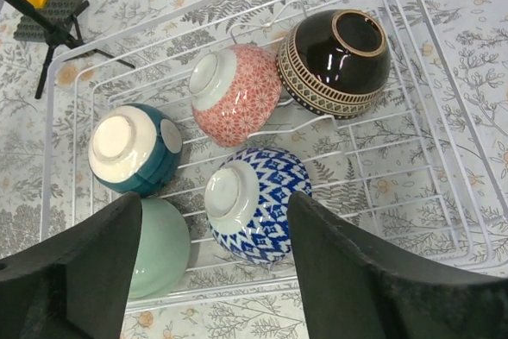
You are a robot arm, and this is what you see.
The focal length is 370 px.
Check whether the pale green bowl at 162,257 sits less than 40 centimeters away from the jaw tips. (Y/N)
=> Y
Check whether the pink bowl at 235,84 sits less than 10 centimeters away from the jaw tips. (Y/N)
=> N
Check whether the dark brown bowl at 332,59 sits less than 36 centimeters away from the jaw tips. (Y/N)
=> Y
